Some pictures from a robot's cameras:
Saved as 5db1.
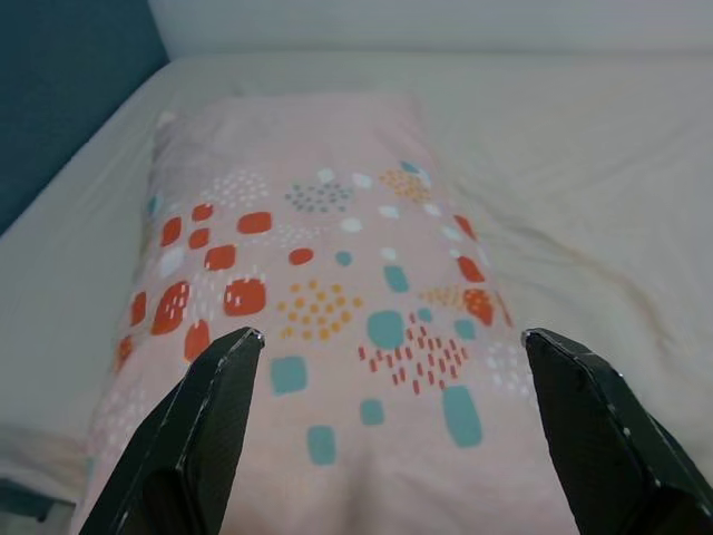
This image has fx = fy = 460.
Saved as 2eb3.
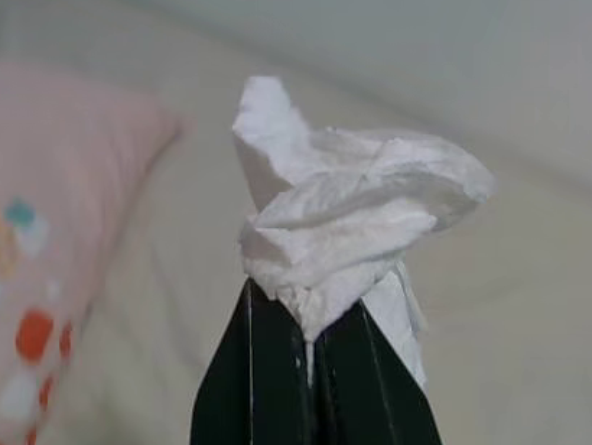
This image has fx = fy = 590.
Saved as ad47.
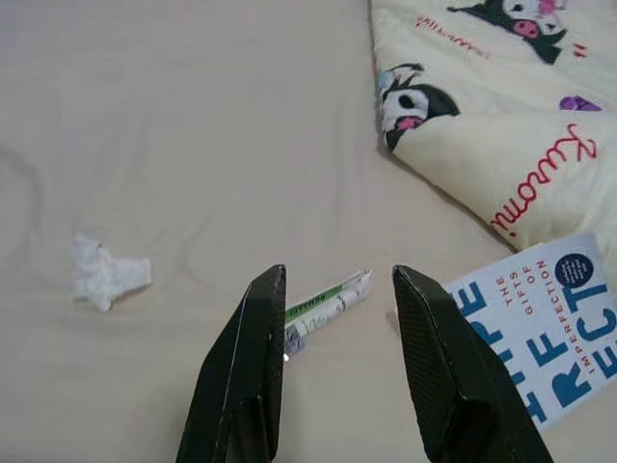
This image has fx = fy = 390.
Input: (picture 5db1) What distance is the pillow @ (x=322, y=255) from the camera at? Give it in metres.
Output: 0.360 metres, roughly.
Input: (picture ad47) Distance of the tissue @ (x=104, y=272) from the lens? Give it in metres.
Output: Somewhere near 0.369 metres.
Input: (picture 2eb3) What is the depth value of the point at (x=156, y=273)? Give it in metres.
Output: Its depth is about 0.540 metres.
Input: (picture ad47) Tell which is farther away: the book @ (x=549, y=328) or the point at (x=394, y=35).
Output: The point at (x=394, y=35) is farther.
